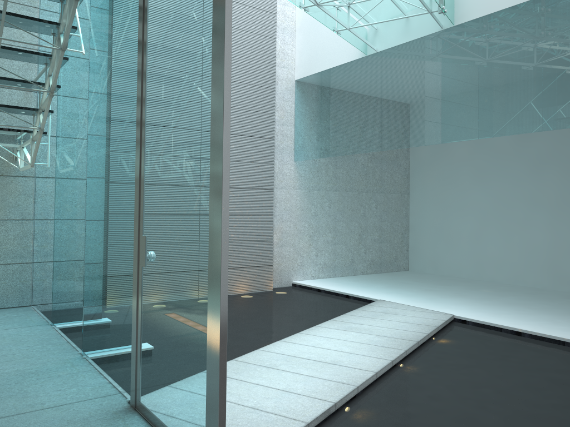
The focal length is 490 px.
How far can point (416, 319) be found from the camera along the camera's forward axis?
13.9 feet

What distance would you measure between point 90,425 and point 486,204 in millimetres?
5912

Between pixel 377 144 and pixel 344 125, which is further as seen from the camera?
pixel 344 125

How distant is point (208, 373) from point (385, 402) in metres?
1.23

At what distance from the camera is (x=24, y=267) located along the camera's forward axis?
4.59m

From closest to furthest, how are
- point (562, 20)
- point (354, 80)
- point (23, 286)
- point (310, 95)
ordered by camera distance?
point (562, 20)
point (23, 286)
point (354, 80)
point (310, 95)

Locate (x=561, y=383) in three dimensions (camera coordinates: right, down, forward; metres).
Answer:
(1.61, 1.09, 2.87)

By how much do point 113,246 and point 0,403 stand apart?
883 millimetres

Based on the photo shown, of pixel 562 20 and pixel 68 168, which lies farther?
pixel 562 20

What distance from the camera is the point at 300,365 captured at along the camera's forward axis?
295 cm

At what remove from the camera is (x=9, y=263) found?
14.8ft

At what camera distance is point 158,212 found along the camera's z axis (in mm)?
2122

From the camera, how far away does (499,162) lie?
260 inches

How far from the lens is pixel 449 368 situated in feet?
10.2

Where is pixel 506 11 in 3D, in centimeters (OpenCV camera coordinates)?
(186, -155, 413)

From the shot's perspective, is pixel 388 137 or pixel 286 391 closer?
pixel 286 391

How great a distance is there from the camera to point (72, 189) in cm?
342

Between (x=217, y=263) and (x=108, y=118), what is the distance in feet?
4.90

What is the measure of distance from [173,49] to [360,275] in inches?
221

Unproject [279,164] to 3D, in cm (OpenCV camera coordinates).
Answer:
(-7, -41, 635)

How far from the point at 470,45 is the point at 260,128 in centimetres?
255

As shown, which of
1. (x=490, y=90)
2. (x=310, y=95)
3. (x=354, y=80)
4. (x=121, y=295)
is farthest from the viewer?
(x=310, y=95)

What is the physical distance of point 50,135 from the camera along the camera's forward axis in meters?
4.10
